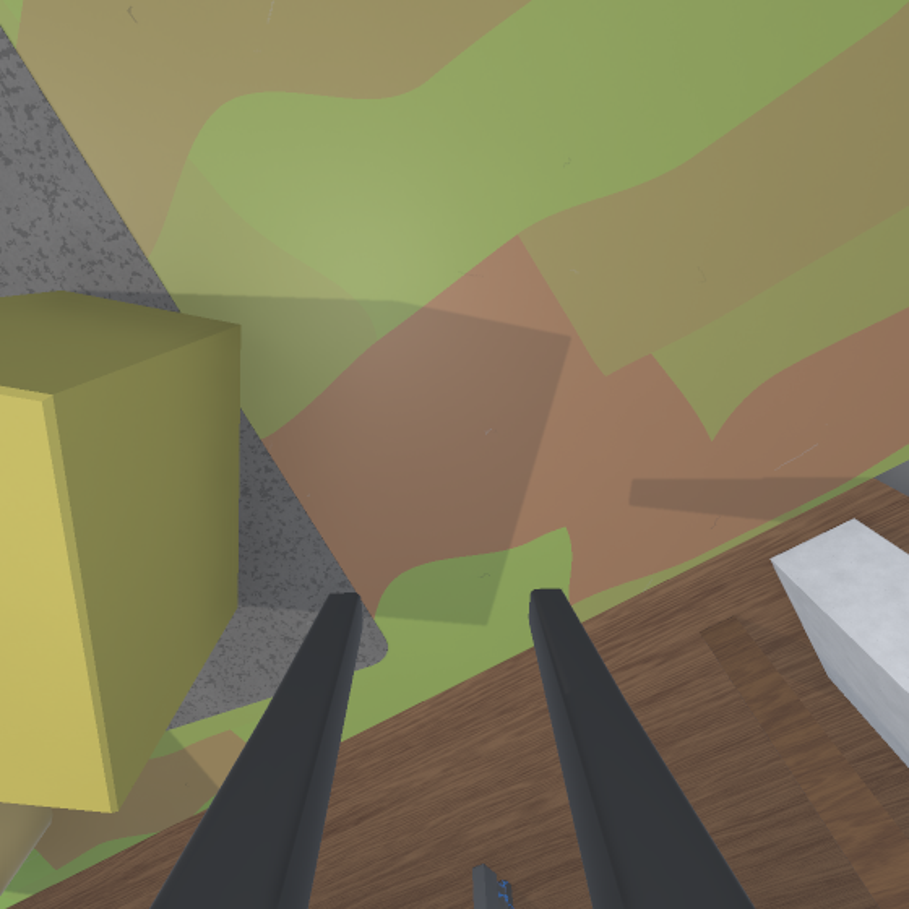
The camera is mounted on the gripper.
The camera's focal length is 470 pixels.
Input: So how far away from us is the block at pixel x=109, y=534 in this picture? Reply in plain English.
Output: It's 8.9 cm away.
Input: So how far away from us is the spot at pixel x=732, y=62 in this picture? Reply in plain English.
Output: It's 11.0 cm away.
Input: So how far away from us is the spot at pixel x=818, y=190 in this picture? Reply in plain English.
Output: It's 12.1 cm away.
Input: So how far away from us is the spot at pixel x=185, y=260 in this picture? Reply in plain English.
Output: It's 12.6 cm away.
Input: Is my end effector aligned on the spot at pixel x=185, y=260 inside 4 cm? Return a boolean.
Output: false
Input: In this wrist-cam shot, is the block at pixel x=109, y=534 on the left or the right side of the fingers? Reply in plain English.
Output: Left, that's it.
